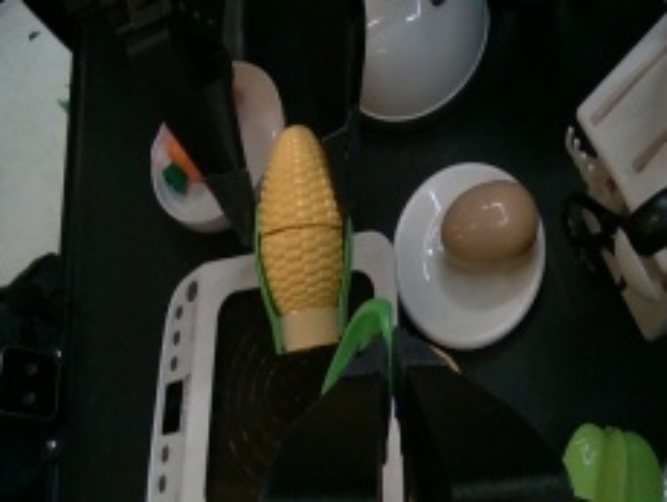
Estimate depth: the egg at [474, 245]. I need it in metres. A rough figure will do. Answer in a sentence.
The egg at [474, 245] is at a depth of 0.28 metres.
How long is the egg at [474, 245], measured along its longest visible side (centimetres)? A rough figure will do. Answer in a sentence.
In the real world, the longest dimension of the egg at [474, 245] is about 6 centimetres.
